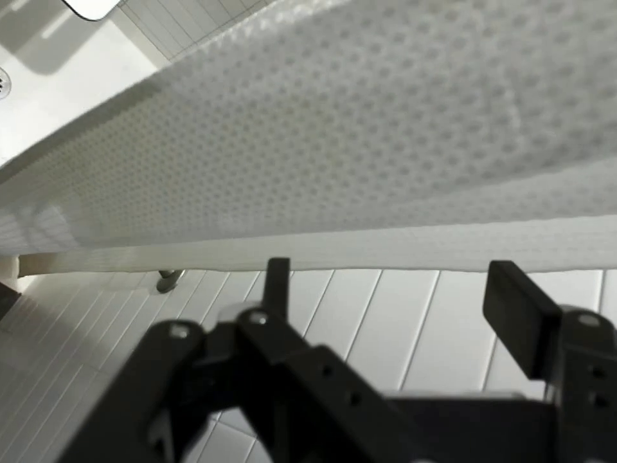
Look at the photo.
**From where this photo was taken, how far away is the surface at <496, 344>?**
The camera is 42.4cm from the surface at <496, 344>.

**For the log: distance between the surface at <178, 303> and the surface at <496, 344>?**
Approximately 56.1cm.

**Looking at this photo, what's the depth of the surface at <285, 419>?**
Its depth is about 9.9cm.

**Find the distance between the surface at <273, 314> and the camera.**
I'd estimate 12.0cm.

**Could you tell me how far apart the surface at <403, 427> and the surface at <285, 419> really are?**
3.3cm or so.

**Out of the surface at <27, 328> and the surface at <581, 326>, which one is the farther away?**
The surface at <27, 328> is further away.

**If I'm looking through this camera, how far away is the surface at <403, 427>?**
About 7.4cm from the camera.

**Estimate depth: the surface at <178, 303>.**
Its depth is about 82.2cm.

